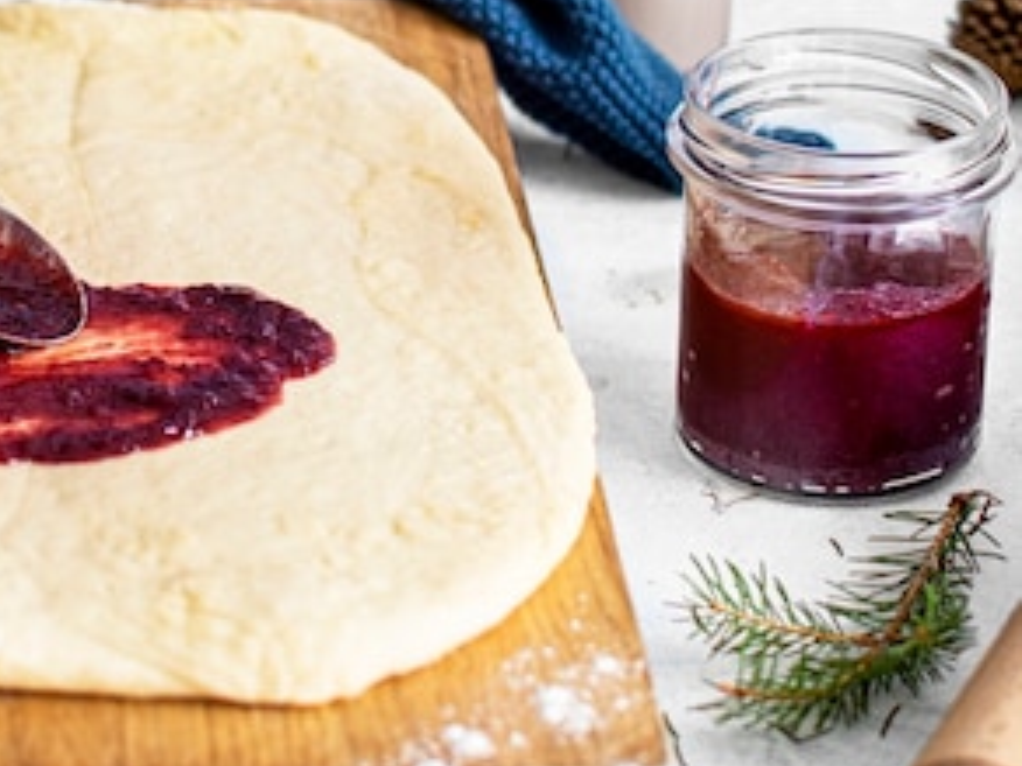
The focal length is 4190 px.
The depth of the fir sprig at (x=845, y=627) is 98.2 cm.
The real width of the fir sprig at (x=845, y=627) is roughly 4.0 cm.
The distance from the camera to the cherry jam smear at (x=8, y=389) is 100.9 cm.
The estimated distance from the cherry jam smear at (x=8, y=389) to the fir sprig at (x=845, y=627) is 20.7 cm.
